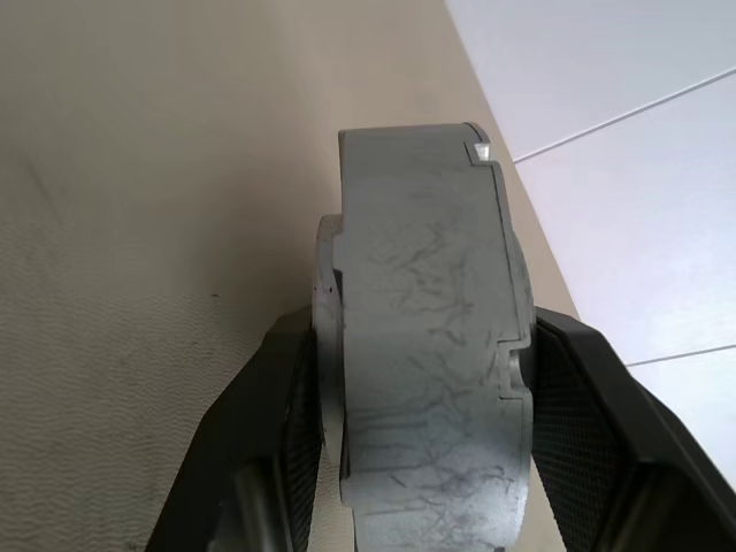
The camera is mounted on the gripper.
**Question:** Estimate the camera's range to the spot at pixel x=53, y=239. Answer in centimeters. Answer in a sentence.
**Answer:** The spot at pixel x=53, y=239 is at a depth of 8.6 cm.

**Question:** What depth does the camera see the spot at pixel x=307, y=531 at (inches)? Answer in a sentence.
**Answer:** The spot at pixel x=307, y=531 has a depth from the camera of 3.1 in.

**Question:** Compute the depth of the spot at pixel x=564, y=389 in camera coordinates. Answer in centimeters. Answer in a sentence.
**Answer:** Looking through the camera, the spot at pixel x=564, y=389 is about 7.1 cm away.

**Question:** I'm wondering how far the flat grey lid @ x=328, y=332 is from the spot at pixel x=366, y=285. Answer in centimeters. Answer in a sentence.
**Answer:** The 3D distance between the spot at pixel x=366, y=285 and the flat grey lid @ x=328, y=332 comes to 1.1 cm.

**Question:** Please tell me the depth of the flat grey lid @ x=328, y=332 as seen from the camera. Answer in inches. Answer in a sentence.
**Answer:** The camera is separated from the flat grey lid @ x=328, y=332 by 3.1 in.

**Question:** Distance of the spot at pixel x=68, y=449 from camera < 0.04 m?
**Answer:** no

